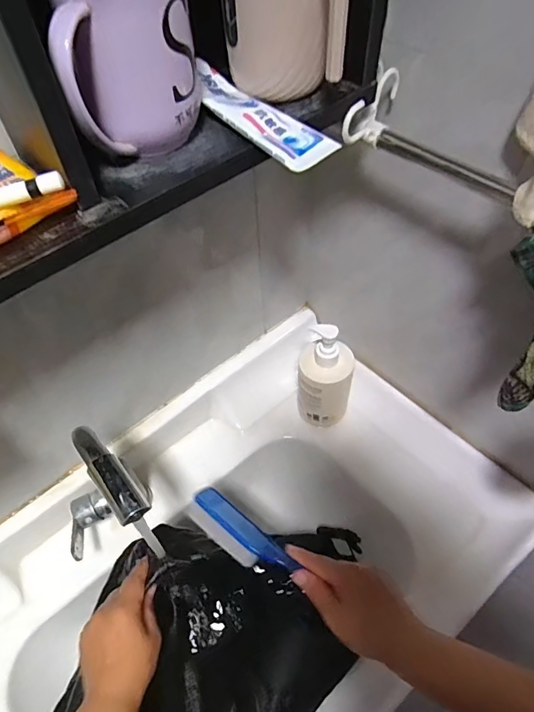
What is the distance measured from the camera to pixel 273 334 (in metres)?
0.741

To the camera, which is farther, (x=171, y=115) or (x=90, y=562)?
(x=90, y=562)

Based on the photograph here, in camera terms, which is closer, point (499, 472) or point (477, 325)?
point (477, 325)

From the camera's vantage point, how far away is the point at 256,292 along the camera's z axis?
0.664 metres

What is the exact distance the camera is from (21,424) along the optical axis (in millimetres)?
506

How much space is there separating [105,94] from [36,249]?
0.110 metres

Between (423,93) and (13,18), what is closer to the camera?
(13,18)

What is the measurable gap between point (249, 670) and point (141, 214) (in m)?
0.463

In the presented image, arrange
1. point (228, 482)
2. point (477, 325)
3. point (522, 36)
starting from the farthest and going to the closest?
point (228, 482), point (477, 325), point (522, 36)

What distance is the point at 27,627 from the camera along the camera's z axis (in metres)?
0.549

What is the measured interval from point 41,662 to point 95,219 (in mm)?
543

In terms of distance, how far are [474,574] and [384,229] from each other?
0.451 m

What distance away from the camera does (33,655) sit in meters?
0.508

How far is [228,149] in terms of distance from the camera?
356mm

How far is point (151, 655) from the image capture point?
0.374m

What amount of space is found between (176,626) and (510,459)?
1.571 feet

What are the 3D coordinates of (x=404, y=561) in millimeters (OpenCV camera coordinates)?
(195, 292, 600)

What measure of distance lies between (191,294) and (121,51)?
318 millimetres

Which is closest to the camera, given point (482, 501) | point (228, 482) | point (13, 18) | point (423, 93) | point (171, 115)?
point (13, 18)

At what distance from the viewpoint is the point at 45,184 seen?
29.4 cm

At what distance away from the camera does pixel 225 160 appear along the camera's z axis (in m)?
0.351

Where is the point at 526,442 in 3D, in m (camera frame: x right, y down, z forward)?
(0.318, 0.110, 0.549)

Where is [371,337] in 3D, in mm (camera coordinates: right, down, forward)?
(155, -22, 683)
